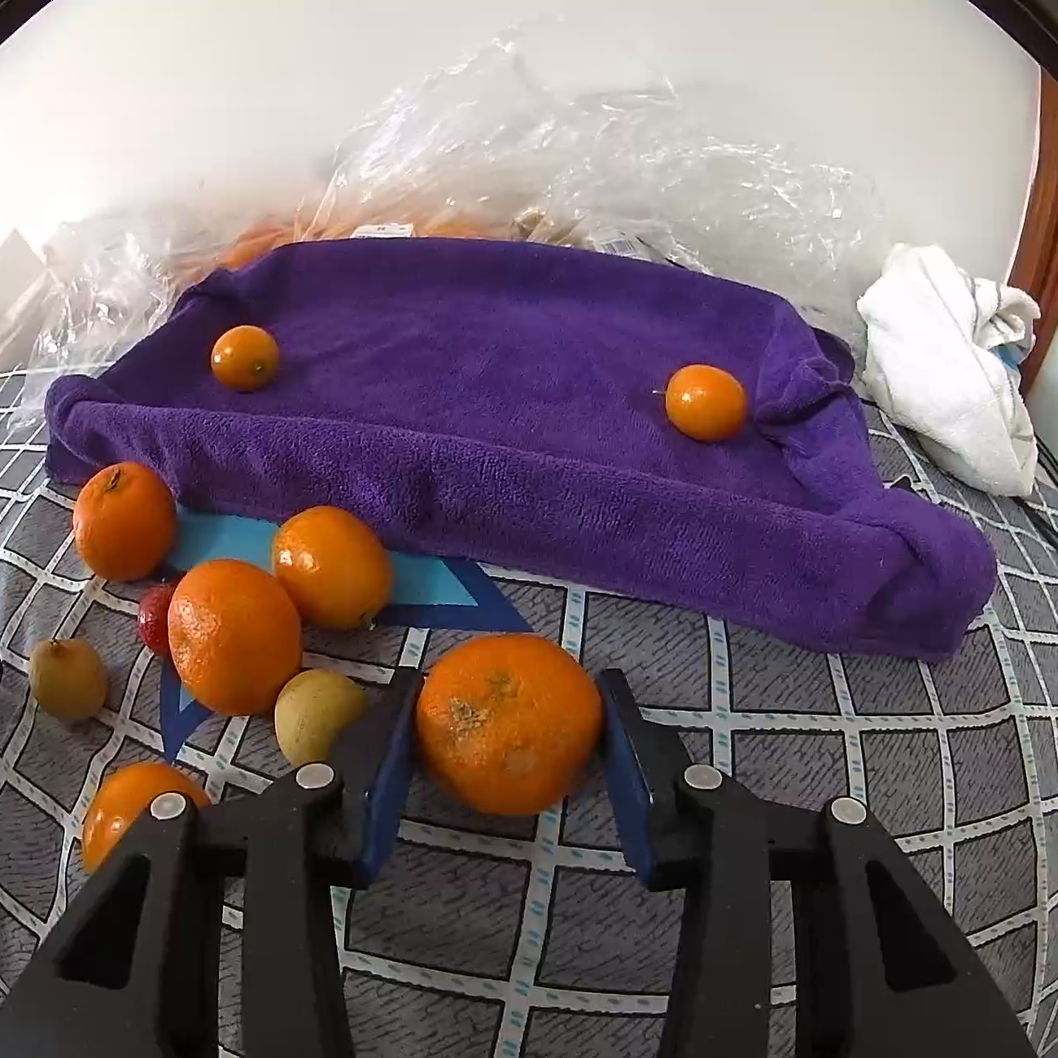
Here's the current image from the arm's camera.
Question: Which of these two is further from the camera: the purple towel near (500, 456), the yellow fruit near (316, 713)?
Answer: purple towel

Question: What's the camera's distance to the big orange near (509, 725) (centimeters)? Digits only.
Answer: 9.2

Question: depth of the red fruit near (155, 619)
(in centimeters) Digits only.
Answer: 11.4

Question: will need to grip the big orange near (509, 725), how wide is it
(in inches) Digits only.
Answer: 1.5

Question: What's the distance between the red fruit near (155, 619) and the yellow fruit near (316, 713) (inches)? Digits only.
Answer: 2.4

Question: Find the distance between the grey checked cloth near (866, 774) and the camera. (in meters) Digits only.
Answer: 0.105

